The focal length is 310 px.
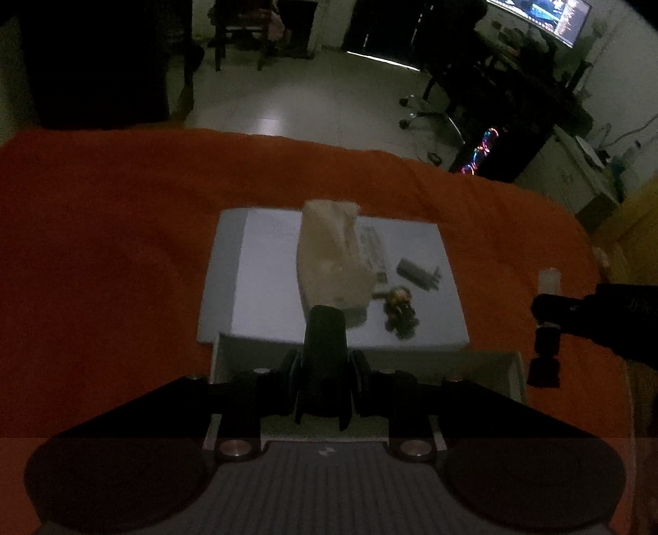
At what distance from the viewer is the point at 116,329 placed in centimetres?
34.8

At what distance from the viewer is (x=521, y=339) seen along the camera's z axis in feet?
1.599

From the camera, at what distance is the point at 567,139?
0.840m

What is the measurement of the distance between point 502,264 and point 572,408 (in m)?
0.349

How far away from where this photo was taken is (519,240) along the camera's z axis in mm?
624

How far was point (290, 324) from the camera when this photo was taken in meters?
0.406

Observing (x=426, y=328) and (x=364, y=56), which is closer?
(x=426, y=328)

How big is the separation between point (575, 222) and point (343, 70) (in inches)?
83.66

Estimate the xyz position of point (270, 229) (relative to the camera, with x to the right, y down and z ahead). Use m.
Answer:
(-0.091, -0.089, 0.482)

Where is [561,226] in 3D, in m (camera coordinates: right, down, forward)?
(0.696, -0.173, 0.702)

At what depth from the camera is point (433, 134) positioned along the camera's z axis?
167.8 centimetres

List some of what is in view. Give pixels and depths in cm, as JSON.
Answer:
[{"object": "open white box", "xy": [223, 371], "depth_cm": 26.9}, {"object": "white board", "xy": [263, 288], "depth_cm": 42.5}, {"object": "orange cloth", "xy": [103, 247], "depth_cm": 40.0}, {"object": "beige bag", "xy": [329, 255], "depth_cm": 37.7}, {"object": "lit computer", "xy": [485, 152], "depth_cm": 116.4}]

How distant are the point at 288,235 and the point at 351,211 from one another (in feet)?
0.381

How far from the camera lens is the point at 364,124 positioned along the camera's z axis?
5.182 feet

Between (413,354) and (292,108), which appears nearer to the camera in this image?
(413,354)

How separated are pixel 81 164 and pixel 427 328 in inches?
29.93

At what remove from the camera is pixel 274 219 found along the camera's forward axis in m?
0.494

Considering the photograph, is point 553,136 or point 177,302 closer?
point 177,302
